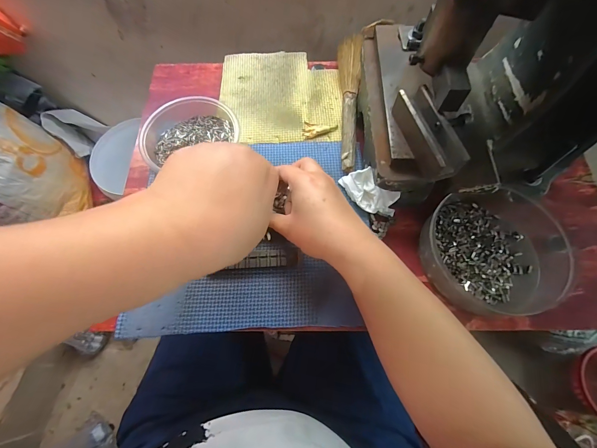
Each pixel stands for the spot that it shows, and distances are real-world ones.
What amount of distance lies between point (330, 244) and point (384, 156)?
0.117m

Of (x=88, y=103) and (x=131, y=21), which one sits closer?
(x=131, y=21)

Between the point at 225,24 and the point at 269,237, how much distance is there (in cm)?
49.7

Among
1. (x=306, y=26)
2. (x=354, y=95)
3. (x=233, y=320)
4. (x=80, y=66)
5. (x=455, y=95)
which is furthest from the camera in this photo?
(x=80, y=66)

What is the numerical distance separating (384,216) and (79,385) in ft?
3.540

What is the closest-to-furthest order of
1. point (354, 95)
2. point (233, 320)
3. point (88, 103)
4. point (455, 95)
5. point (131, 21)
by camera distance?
point (455, 95) < point (233, 320) < point (354, 95) < point (131, 21) < point (88, 103)

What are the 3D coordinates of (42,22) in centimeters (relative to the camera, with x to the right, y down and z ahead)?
(-60.8, -47.7, 68.2)

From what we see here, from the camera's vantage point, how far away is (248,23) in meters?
0.568

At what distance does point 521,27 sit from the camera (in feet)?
0.947

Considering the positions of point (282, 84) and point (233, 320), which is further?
point (282, 84)

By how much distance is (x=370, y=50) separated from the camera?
0.356 meters

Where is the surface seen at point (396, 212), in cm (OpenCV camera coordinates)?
(12.1, -1.4, 35.2)

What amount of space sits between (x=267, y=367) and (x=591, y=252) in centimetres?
43.0

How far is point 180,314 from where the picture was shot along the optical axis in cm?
30.2

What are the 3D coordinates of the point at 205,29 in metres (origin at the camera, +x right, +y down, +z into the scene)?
(-0.192, -0.402, 0.593)

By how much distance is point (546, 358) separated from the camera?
91.1 cm

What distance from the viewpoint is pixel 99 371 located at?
2.934 feet

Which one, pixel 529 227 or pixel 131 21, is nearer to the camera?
pixel 529 227

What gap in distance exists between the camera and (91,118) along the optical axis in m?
0.925

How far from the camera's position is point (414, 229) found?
1.126ft

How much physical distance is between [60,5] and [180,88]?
500mm

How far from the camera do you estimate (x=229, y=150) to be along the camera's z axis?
191 mm

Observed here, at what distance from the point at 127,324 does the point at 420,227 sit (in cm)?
34.3
